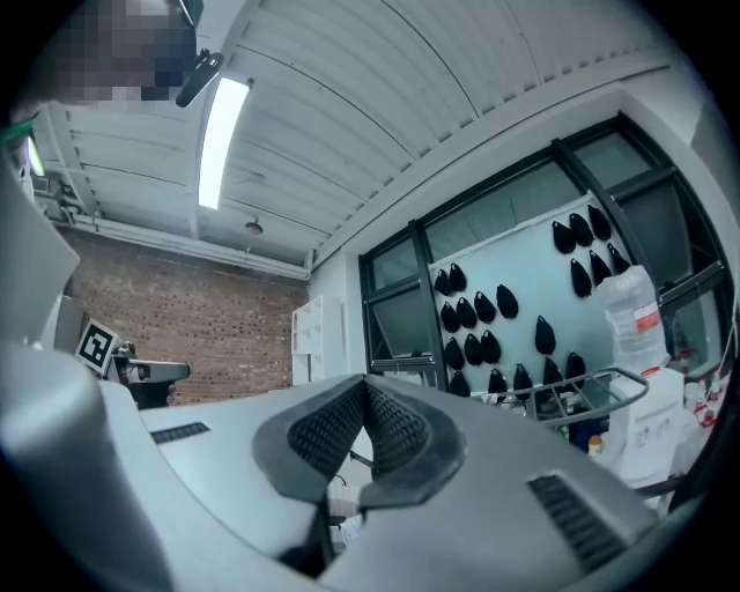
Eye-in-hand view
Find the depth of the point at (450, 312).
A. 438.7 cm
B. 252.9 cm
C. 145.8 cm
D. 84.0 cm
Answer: C. 145.8 cm
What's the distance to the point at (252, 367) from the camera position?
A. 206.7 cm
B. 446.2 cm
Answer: A. 206.7 cm
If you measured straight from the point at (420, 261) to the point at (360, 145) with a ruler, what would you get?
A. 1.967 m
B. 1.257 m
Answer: B. 1.257 m
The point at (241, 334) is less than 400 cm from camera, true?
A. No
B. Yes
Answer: B. Yes
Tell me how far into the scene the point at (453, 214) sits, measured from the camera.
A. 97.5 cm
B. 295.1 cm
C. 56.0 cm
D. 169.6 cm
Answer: D. 169.6 cm
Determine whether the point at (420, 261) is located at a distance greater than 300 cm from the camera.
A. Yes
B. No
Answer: B. No
